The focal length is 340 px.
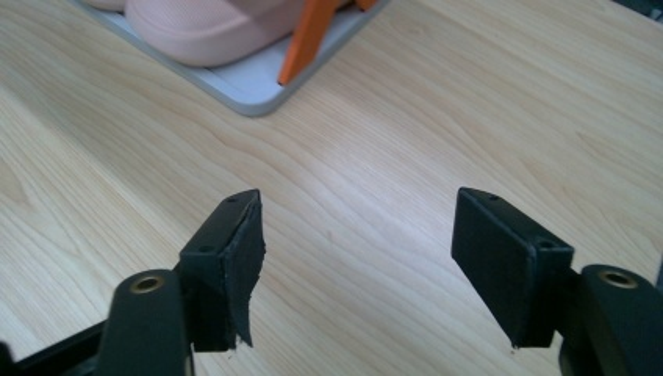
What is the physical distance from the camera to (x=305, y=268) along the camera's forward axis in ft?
0.662

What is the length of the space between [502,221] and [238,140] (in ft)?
0.633

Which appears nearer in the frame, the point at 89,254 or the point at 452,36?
the point at 89,254

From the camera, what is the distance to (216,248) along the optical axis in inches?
2.76

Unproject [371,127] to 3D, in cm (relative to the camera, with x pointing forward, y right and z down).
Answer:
(25.1, 3.0, -4.4)

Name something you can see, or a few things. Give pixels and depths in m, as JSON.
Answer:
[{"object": "orange post", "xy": [305, 36], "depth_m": 0.227}, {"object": "pink shoe", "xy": [211, 27], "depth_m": 0.223}]

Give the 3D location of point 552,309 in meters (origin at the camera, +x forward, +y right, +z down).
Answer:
(0.071, 0.047, 0.026)

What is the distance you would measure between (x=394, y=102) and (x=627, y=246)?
186 mm

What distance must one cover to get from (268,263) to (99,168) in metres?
0.128

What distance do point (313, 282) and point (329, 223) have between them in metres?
0.038

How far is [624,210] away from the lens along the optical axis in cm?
23.7

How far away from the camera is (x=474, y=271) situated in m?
0.092

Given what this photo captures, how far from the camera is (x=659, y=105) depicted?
0.284m

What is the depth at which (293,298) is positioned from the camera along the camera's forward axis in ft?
0.635

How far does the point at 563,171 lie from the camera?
0.248 m

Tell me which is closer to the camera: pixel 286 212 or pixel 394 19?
pixel 286 212

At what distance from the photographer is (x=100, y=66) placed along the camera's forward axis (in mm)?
255
